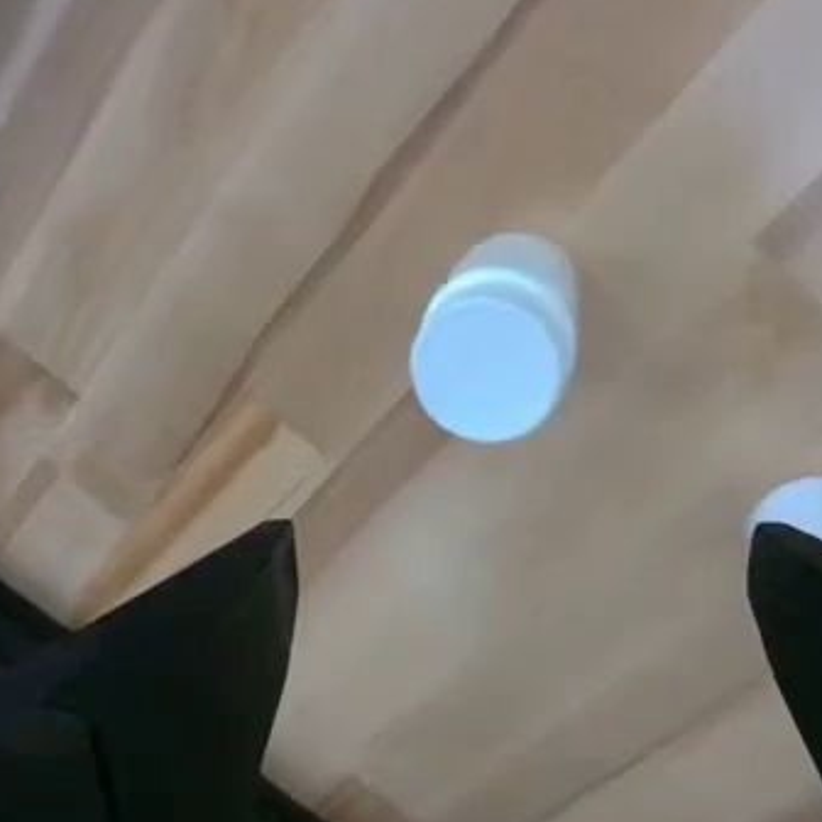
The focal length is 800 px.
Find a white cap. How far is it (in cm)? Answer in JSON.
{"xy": [492, 351], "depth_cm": 18.1}
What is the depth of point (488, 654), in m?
0.318
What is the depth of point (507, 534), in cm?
29.6
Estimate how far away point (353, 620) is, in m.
0.323
